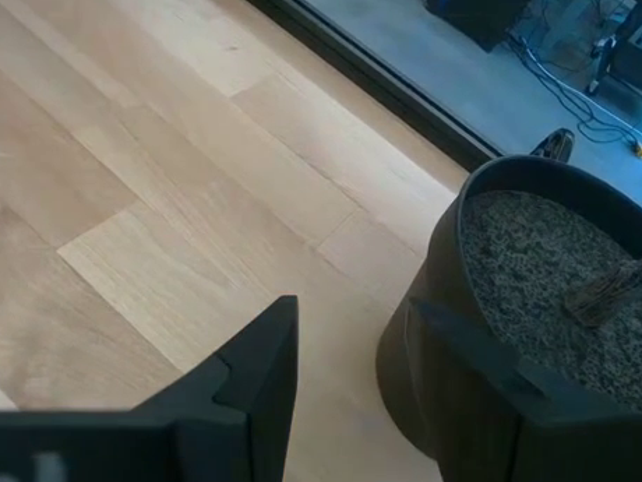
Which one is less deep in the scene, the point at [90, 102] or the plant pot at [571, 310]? That's the plant pot at [571, 310].
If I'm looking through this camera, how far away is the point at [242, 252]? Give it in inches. About 9.2 in.
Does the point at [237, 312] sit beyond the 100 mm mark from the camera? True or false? True
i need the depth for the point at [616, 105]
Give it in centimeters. Approximately 258.4 cm.
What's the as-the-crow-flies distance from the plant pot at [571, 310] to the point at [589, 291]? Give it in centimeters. The distance is about 1.0 cm.
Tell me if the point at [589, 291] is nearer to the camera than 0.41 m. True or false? True
